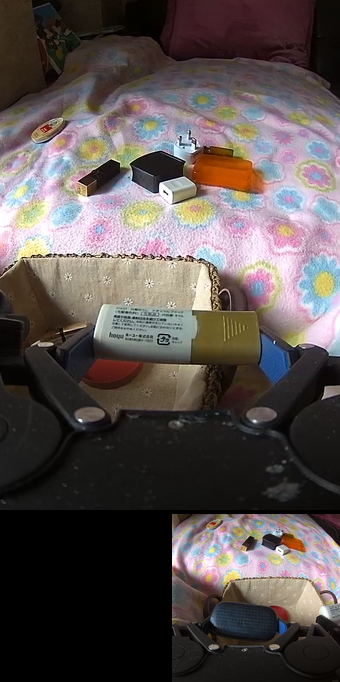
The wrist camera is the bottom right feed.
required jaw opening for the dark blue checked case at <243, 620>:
1.7 inches
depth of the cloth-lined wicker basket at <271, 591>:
10.4 inches
